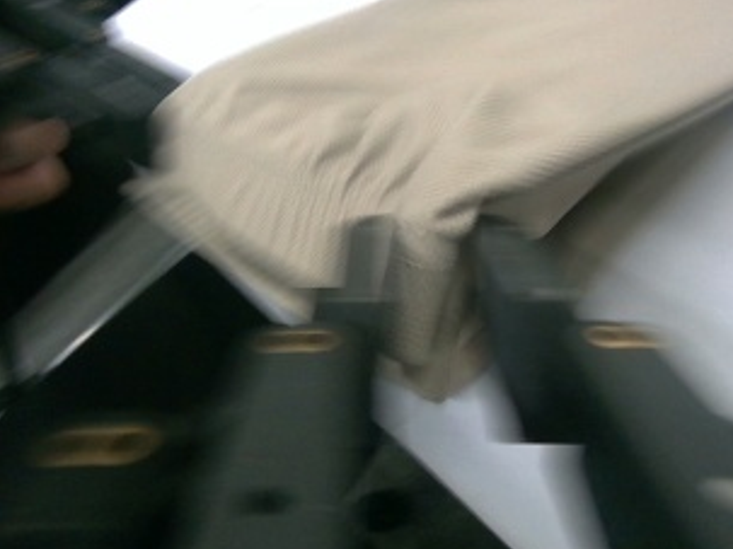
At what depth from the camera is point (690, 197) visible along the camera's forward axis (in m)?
0.16

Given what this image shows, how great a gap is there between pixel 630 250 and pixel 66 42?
0.19m

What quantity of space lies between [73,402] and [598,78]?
0.35 meters

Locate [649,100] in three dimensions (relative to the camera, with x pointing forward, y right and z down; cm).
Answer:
(14.1, 7.9, -4.8)

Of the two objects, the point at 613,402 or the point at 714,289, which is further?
the point at 714,289

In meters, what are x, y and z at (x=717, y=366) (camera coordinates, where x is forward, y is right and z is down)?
(0.131, 0.091, 0.024)

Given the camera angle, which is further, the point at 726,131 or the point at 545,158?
the point at 726,131

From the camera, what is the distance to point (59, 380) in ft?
1.21

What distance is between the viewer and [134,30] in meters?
0.41

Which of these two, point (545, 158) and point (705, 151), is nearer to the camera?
point (545, 158)

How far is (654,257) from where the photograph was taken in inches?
5.99

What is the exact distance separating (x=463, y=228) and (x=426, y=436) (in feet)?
0.23

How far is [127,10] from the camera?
0.44 m

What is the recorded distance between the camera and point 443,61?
17.9 cm

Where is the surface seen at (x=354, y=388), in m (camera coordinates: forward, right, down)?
(0.064, -0.001, 0.014)

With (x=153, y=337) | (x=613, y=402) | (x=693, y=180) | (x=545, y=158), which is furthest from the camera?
(x=153, y=337)

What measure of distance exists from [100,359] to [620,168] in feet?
1.11

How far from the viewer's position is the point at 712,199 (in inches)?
6.07

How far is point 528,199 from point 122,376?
12.09 inches

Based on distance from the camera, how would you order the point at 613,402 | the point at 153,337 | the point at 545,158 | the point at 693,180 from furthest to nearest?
the point at 153,337 → the point at 693,180 → the point at 545,158 → the point at 613,402

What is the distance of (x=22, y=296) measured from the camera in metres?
1.38

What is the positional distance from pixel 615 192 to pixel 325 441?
15.1 centimetres

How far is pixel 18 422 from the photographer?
361mm
